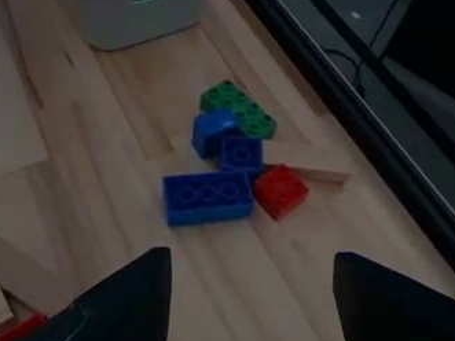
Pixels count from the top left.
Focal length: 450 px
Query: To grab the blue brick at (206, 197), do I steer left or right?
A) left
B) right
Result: A) left
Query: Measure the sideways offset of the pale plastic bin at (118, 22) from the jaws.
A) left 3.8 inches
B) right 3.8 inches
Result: A) left 3.8 inches
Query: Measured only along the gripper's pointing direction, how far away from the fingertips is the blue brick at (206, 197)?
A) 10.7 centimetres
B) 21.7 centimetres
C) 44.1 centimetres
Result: B) 21.7 centimetres
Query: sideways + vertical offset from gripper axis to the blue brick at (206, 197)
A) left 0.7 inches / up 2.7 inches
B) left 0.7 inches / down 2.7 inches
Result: B) left 0.7 inches / down 2.7 inches
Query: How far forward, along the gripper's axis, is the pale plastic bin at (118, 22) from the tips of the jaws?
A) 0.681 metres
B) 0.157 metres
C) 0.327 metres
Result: C) 0.327 metres
